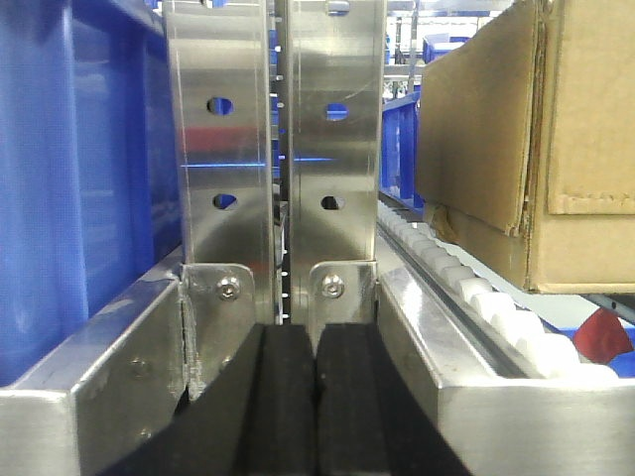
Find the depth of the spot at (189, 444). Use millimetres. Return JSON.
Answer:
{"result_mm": 64}
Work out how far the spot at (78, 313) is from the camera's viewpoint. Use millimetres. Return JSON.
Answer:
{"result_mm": 221}
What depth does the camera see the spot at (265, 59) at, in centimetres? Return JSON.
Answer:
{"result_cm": 22.6}
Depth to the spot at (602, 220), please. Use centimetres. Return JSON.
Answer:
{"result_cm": 31.1}
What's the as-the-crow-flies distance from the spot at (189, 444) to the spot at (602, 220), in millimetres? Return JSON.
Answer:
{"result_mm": 320}
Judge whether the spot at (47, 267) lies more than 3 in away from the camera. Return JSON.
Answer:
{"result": true}
